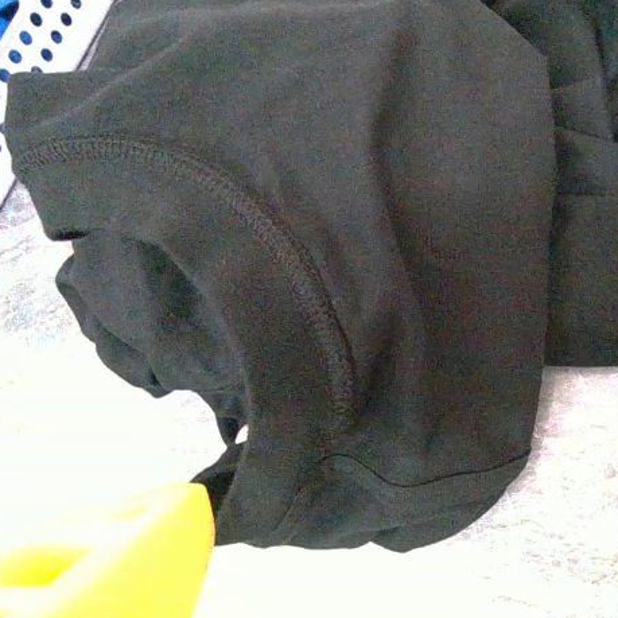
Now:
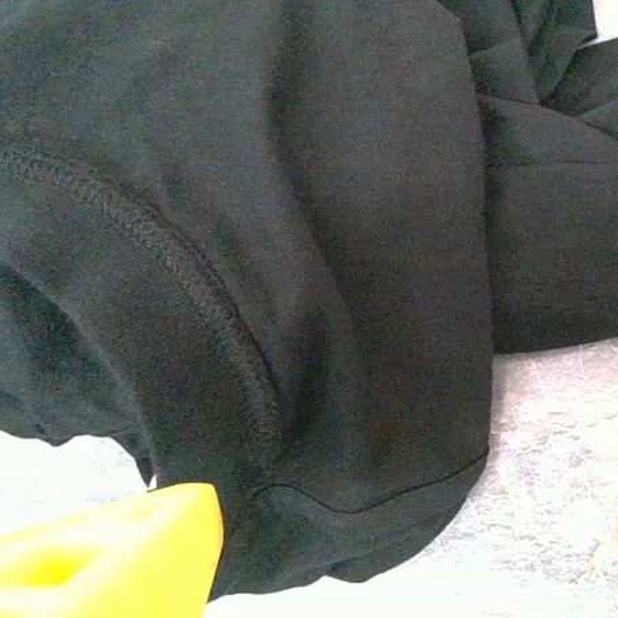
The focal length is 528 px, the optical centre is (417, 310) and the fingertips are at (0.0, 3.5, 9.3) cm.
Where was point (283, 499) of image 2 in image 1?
[344, 468]
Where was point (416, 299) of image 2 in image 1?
[481, 307]
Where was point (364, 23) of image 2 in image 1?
[460, 59]
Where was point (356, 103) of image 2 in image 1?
[446, 129]
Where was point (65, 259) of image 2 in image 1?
[200, 244]
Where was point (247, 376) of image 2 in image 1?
[331, 356]
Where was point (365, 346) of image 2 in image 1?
[432, 342]
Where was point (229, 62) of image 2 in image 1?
[344, 89]
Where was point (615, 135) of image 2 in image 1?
out of view
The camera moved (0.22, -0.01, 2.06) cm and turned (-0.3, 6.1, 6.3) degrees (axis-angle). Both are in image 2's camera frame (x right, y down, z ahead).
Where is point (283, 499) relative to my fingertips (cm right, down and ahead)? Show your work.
Match in image 1: (344, 468)
Lens distortion: small
Without the rotation = (344, 468) rotated by (0.3, -6.1, -6.3) degrees = (304, 478)
Disparity in x = 304 − 283 = 21 px
Pixels from centre = 304 − 417 = -113 px
Depth = (focal length × move right − pixels from centre × move ahead) ÷ disparity = (528 × 0.22 − (-113) × 2.06) ÷ 21 = (116.16 − (-232.78)) ÷ 21 = 348.94 ÷ 21 = 16.6 cm
Right of the camera = (x − centre x) × depth ÷ focal length = (283 − 417) × 16.6 ÷ 528 = -4.2 cm
Down from the camera = (y − centre y) × depth ÷ focal length = (499 − 310) × 16.6 ÷ 528 = 5.9 cm
Offset = (right, down, depth) − fingertips = (-4.2, 5.9, 16.6) − (0.0, 3.5, 9.3) = (-4.2, 2.4, 7.3) cm
Would the fingertips close on that exact spot? no
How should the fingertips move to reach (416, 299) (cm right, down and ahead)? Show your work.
Match in image 1: (481, 307)
Lens distortion: small
Without the rotation = (481, 307) rotated by (0.3, -6.1, -6.3) degrees = (424, 300)
Disparity in x = 424 − 416 = 8 px, too small to triangulate
Depth ≈ 15.8 cm
Right of the camera = (x − centre x) × depth ÷ focal length = (416 − 417) × 15.8 ÷ 528 = 0.0 cm
Down from the camera = (y − centre y) × depth ÷ focal length = (299 − 310) × 15.8 ÷ 528 = -0.3 cm
Offset = (right, down, depth) − fingertips = (0.0, -0.3, 15.8) − (0.0, 3.5, 9.3) = (0.0, -3.8, 6.5) cm
Would the fingertips close on that exact spot? no
